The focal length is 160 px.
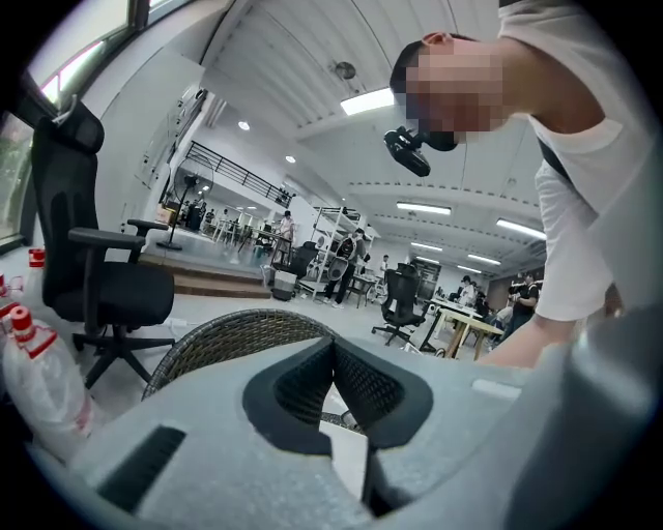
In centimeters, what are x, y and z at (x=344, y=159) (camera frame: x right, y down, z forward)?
(25.2, -209.3, 292.4)

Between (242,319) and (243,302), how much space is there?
71.56 inches

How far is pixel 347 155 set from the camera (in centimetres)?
277.5

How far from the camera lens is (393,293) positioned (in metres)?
1.985

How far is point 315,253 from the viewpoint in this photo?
122.10 inches

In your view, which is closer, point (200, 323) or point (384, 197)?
point (200, 323)

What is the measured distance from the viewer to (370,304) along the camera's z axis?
4223 mm

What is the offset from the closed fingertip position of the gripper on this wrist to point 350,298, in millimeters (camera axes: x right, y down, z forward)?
(500, 1015, 4124)

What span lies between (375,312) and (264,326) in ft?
11.796

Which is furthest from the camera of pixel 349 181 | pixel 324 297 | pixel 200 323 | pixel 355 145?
pixel 349 181

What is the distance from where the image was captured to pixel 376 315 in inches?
130.09

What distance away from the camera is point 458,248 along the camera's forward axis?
4.630 meters

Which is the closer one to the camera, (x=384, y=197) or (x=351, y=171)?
(x=351, y=171)

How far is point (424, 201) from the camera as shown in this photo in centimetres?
330.6

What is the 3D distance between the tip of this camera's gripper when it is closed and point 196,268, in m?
2.380

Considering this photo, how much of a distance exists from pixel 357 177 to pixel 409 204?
1.359m

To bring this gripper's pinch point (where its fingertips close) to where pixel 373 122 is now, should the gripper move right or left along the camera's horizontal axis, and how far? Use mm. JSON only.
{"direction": "right", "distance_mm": 587}

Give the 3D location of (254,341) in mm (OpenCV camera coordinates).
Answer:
(-167, 174, 293)

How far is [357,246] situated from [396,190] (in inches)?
63.89

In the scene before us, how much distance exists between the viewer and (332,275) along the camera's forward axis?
2.886 metres

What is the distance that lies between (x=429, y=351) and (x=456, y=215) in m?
3.260

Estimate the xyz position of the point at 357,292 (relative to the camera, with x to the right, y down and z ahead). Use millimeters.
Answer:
(610, 771, 3648)

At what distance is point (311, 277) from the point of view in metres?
3.945

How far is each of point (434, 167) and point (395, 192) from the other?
3.651ft

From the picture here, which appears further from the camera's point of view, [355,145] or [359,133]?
[355,145]

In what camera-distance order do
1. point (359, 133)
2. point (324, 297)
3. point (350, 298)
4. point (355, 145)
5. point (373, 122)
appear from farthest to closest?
point (350, 298) > point (324, 297) > point (355, 145) > point (359, 133) > point (373, 122)

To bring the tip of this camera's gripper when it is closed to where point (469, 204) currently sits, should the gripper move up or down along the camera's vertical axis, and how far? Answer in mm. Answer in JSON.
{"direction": "up", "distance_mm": 1166}
